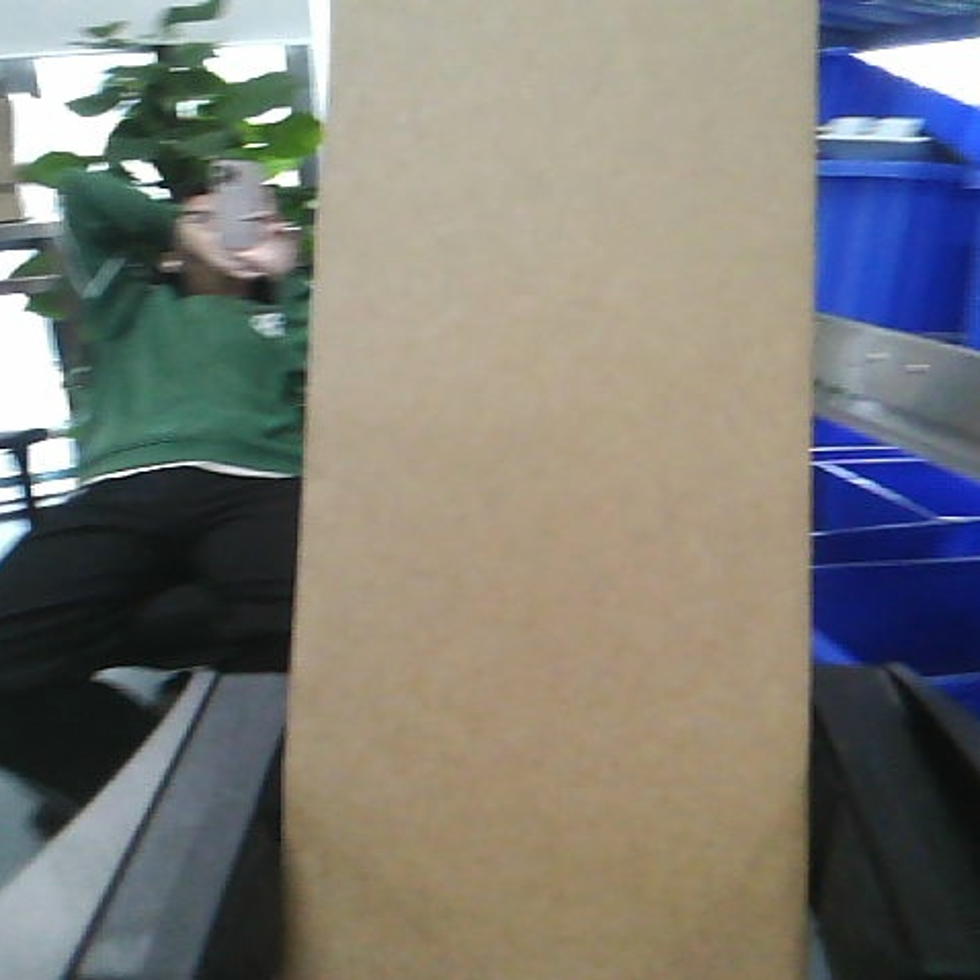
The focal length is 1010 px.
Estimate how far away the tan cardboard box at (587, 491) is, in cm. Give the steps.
Real size ~ 4.5 cm
Endpoints: (307, 489), (809, 494)
Apparent size = sqrt((809 - 307)**2 + (494 - 489)**2) = 502 px
Depth = focal length * real size / apparent size = 1010 * 4.5 / 502 = 9.1 cm
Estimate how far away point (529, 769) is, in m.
0.089
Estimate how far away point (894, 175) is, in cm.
92.4
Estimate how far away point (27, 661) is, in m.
1.307
